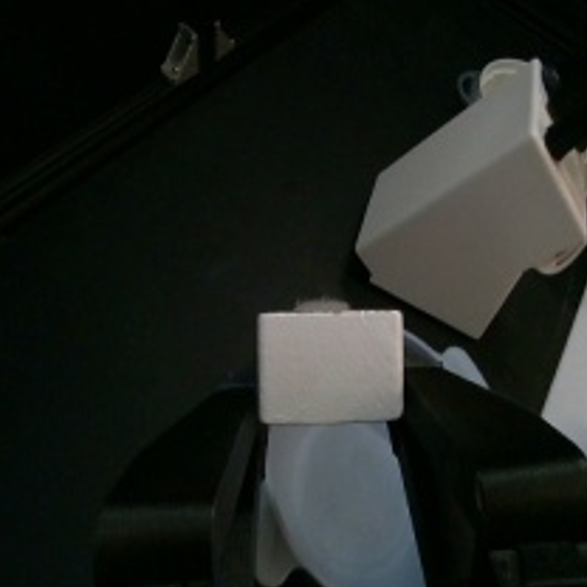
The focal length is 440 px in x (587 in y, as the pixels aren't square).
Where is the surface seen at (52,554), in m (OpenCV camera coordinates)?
(-0.139, 0.113, 0.260)

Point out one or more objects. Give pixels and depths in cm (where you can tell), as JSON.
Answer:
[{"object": "pale bowl", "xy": [345, 495]}, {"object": "flat white rectangular rice block", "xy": [328, 371], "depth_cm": 10.3}]

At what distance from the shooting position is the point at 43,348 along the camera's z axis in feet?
1.04

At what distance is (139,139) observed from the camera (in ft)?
1.37

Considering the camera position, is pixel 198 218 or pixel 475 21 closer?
pixel 198 218

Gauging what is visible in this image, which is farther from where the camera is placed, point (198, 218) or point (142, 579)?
point (198, 218)

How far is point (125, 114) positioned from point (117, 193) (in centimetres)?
6.3

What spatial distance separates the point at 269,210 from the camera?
40.3 centimetres

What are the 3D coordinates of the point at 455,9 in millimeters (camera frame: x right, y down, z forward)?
(231, -303, 616)

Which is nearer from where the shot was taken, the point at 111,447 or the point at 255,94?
the point at 111,447

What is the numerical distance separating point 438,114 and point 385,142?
0.09 meters

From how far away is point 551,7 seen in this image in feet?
2.12

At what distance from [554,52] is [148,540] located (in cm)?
71.9

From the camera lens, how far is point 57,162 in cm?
37.9

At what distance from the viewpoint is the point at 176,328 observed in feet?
1.10

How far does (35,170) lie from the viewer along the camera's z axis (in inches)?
14.57

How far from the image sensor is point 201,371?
1.061ft

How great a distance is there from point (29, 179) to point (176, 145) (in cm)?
12.3
